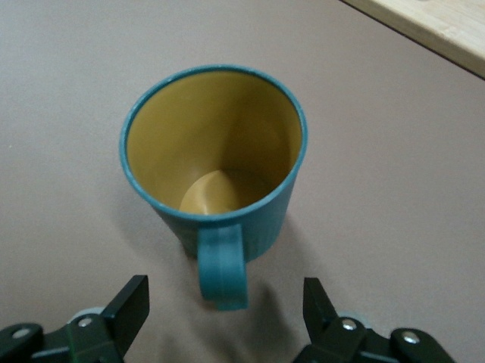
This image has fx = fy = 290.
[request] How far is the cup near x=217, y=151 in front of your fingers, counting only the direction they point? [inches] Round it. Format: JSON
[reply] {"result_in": 2}
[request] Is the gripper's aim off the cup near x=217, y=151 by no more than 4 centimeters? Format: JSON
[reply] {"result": false}
